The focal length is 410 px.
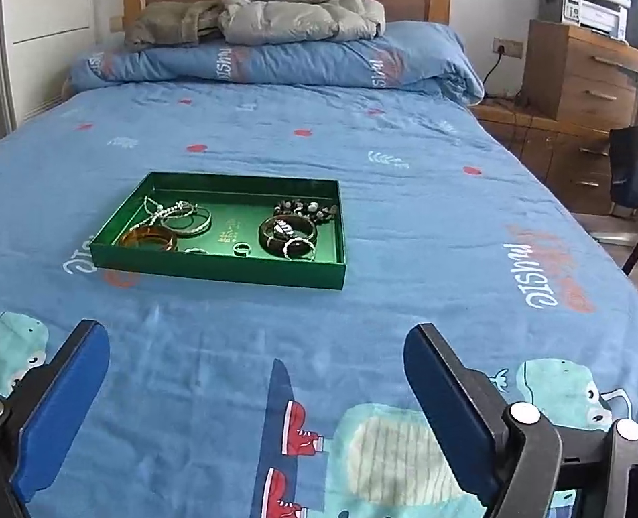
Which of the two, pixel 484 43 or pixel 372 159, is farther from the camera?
pixel 484 43

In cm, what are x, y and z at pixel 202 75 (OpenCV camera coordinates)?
(-40.7, -65.3, 132.6)

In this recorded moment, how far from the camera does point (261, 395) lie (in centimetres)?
33.6

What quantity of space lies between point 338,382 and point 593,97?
182.3 centimetres

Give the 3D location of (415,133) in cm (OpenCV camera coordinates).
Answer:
(24.9, -30.9, 99.1)

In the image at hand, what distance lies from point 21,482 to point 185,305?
0.376 meters

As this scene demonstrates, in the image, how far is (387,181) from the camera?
72.0cm

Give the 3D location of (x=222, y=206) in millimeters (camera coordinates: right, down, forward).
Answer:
(-140, -76, 589)

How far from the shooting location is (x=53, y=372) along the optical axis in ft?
0.249

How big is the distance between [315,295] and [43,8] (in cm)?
178.4

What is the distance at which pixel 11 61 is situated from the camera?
1.144 m

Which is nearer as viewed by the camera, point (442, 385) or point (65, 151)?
point (442, 385)

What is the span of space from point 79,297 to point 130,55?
126.2cm

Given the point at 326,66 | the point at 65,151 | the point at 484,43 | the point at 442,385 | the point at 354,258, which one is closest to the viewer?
the point at 442,385

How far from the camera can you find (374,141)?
2.971ft

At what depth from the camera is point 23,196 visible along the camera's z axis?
58.1 centimetres

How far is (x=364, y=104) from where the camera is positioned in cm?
118.1

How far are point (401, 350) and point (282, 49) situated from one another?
4.061 ft

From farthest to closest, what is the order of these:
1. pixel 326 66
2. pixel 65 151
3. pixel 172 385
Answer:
pixel 326 66 > pixel 65 151 > pixel 172 385

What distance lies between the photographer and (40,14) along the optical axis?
1233mm

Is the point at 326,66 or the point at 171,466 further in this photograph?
the point at 326,66

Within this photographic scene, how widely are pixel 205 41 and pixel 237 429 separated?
1.411 meters

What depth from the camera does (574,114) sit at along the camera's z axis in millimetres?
1501
